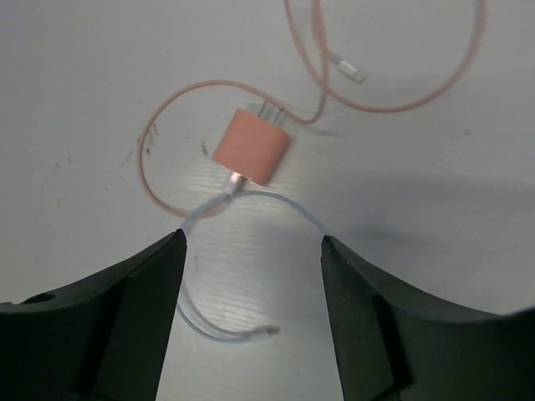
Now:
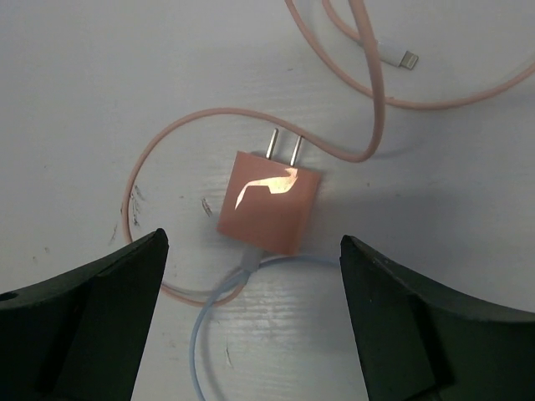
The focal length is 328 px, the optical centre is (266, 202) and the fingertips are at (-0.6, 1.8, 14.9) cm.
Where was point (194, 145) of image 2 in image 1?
[205, 103]
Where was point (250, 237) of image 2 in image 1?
[235, 168]
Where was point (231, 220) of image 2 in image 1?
[224, 154]
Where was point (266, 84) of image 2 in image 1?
[264, 71]
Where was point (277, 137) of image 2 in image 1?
[264, 108]
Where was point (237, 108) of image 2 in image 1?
[241, 83]
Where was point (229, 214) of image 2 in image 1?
[223, 149]
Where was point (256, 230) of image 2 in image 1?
[240, 160]
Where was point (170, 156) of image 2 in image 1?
[186, 107]
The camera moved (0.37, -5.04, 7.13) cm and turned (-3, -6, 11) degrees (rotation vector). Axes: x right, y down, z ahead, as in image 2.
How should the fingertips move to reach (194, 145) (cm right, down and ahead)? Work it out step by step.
Match in image 1: (205, 103)
Lens distortion: small
With the camera's turn undone = (205, 103) rotated by (3, 6, -11) degrees = (220, 96)
Shift in y = 96 − 145 = -49 px
Pixels from centre = 96 − 202 = -106 px
Depth = (focal length × move down − pixels from centre × move ahead) ÷ shift = (328 × (-5.04) − (-106) × 7.13) ÷ (-49) = (-1653.12 − (-755.78)) ÷ (-49) = -897.34 ÷ (-49) = 18.3 cm
Right of the camera = (x − centre x) × depth ÷ focal length = (194 − 266) × 18.3 ÷ 328 = -4.0 cm
Down from the camera = (y − centre y) × depth ÷ focal length = (145 − 202) × 18.3 ÷ 328 = -3.2 cm
Offset = (right, down, depth) − fingertips = (-4.0, -3.2, 18.3) − (-0.6, 1.8, 14.9) = (-3.4, -5.0, 3.4) cm
Would the fingertips close on that exact spot? no
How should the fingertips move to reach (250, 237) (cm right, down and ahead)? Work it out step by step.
Match in image 1: (235, 168)
Lens distortion: small
With the camera's turn undone = (235, 168) rotated by (3, 6, -11) degrees = (262, 154)
Shift in y = 154 − 237 = -83 px
Pixels from centre = 154 − 202 = -48 px
Depth = (focal length × move down − pixels from centre × move ahead) ÷ shift = (328 × (-5.04) − (-48) × 7.13) ÷ (-83) = (-1653.12 − (-342.24)) ÷ (-83) = -1310.88 ÷ (-83) = 15.8 cm
Right of the camera = (x − centre x) × depth ÷ focal length = (250 − 266) × 15.8 ÷ 328 = -0.8 cm
Down from the camera = (y − centre y) × depth ÷ focal length = (237 − 202) × 15.8 ÷ 328 = 1.7 cm
Offset = (right, down, depth) − fingertips = (-0.8, 1.7, 15.8) − (-0.6, 1.8, 14.9) = (-0.2, -0.1, 0.9) cm
Would the fingertips close on that exact spot? maybe
